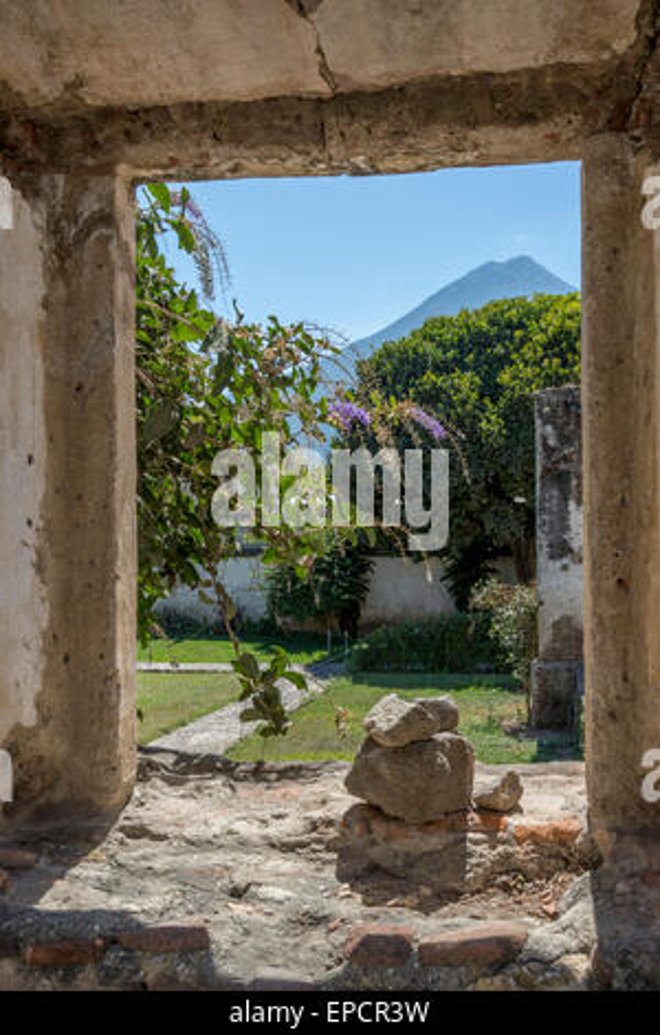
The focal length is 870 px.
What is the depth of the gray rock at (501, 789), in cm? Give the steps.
Endpoints: (473, 791), (523, 791)
Physical size ≈ 12.1 cm
Size in the image = 523 - 473 = 50 px
Distance from the camera = focal length * physical size / size in the image = 870 * 12.1 / 50 = 210.5 cm
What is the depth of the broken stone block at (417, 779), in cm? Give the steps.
Endpoints: (345, 778), (474, 778)
Physical size ≈ 30.9 cm
Size in the image = 474 - 345 = 129 px
Distance from the camera = focal length * physical size / size in the image = 870 * 30.9 / 129 = 208.4 cm
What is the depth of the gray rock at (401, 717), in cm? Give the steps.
Endpoints: (363, 721), (438, 721)
Physical size ≈ 18.2 cm
Size in the image = 438 - 363 = 75 px
Distance from the camera = focal length * physical size / size in the image = 870 * 18.2 / 75 = 211.1 cm
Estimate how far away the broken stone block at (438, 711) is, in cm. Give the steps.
Endpoints: (429, 696), (455, 732)
Physical size ≈ 11.4 cm
Size in the image = sqrt((455 - 429)^2 + (732 - 696)^2) = 44 px
Distance from the camera = focal length * physical size / size in the image = 870 * 11.4 / 44 = 225.4 cm
